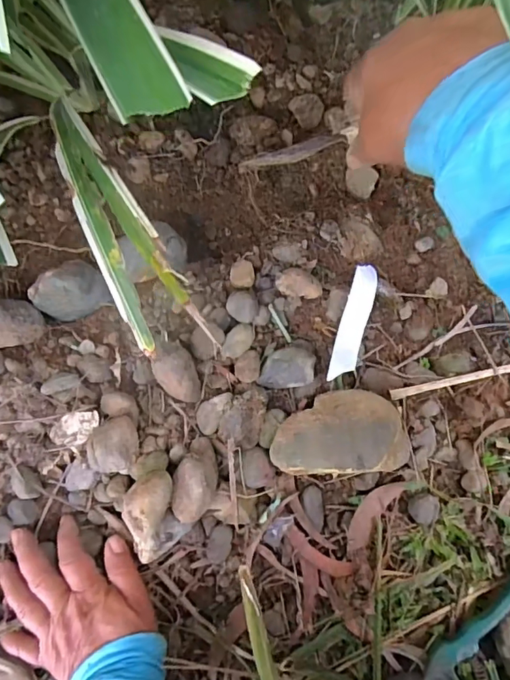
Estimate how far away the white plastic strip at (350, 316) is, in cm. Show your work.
Edges: (369, 264), (338, 376)
True size ≈ 11.3 cm
Apparent size = √((369 - 338)² + (376 - 264)²) = 116 px
Focal length ≈ 480 px
Distance from the camera = focal length · true size / apparent size = 480 · 11.3 / 116 = 46.8 cm
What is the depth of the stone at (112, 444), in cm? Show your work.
Edges: (122, 416), (122, 474)
True size ≈ 5.2 cm
Apparent size = 474 - 416 = 58 px
Distance from the camera = focal length · true size / apparent size = 480 · 5.2 / 58 = 43.0 cm
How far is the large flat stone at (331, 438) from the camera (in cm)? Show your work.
Edges: (269, 450), (409, 440)
True size ≈ 12.5 cm
Apparent size = √((409 - 269)² + (450 - 440)²) = 140 px
Distance from the camera = focal length · true size / apparent size = 480 · 12.5 / 140 = 42.9 cm
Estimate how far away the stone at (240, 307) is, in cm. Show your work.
Edges: (225, 306), (258, 306)
True size ≈ 3.2 cm
Apparent size = 258 - 225 = 33 px
Distance from the camera = focal length · true size / apparent size = 480 · 3.2 / 33 = 46.5 cm
